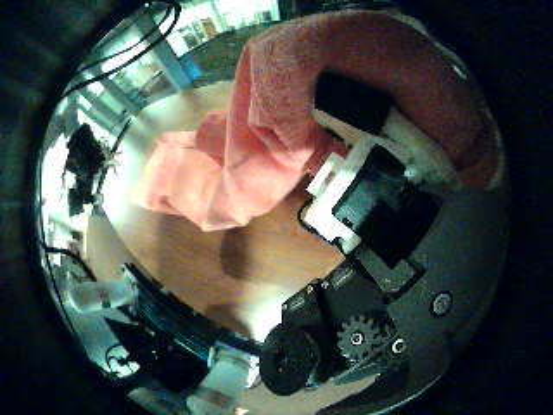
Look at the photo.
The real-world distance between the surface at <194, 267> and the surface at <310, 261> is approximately 21 centimetres.
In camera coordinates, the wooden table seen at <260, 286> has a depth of 19 centimetres.
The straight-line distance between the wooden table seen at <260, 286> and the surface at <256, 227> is 10 centimetres.
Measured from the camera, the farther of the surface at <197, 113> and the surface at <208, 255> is the surface at <197, 113>.
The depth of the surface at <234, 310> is 18 centimetres.
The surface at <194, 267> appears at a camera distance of 21 centimetres.
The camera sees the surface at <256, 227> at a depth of 22 centimetres.
